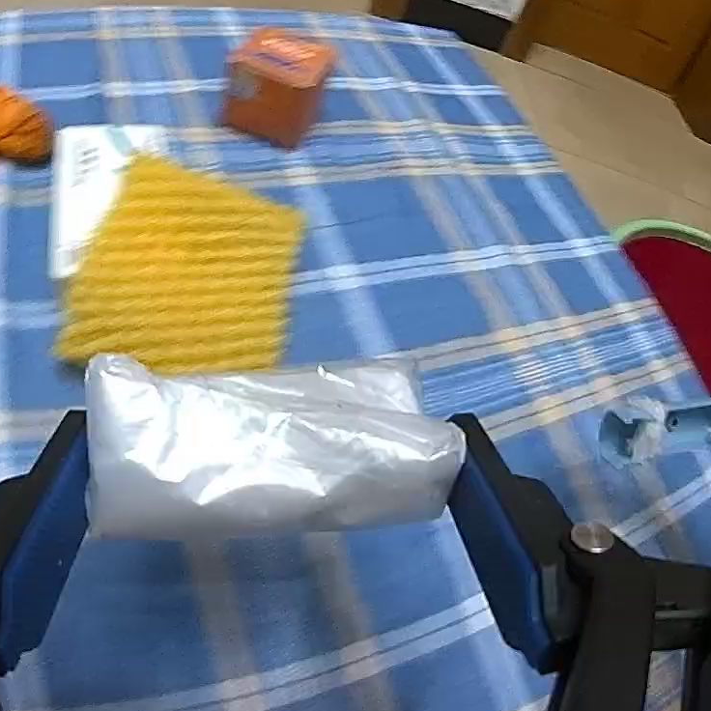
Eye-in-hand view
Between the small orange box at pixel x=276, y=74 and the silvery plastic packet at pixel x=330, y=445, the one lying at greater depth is the small orange box.
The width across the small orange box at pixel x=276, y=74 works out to 4.9 centimetres.
